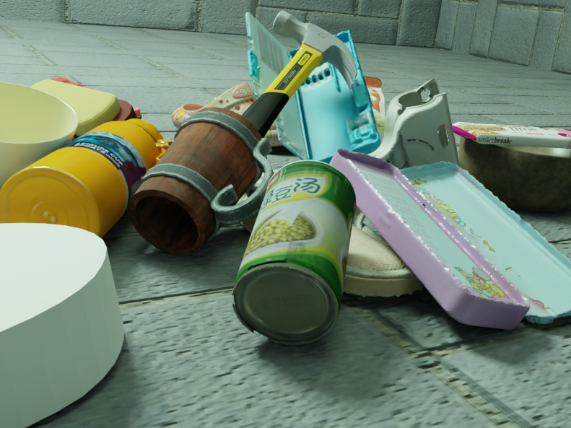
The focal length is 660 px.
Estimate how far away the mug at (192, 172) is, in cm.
54.1
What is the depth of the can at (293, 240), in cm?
44.3
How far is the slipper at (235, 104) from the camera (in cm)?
92.7
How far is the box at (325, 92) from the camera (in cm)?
83.8
